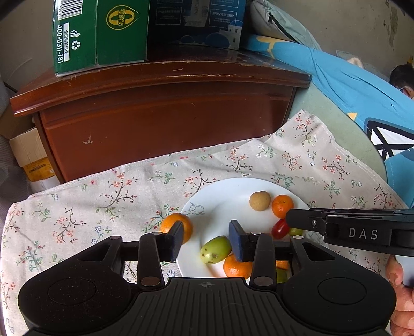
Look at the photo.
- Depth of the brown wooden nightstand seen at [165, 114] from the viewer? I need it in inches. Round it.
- 10 inches.
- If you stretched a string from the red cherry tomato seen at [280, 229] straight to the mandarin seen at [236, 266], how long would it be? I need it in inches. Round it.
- 3 inches.
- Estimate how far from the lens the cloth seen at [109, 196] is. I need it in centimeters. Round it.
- 25 centimeters.
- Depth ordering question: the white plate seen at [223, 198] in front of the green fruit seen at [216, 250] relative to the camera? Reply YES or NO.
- NO.
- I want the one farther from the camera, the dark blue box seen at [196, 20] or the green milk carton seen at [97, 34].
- The dark blue box.
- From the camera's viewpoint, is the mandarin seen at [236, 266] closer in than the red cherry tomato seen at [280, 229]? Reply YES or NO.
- YES.
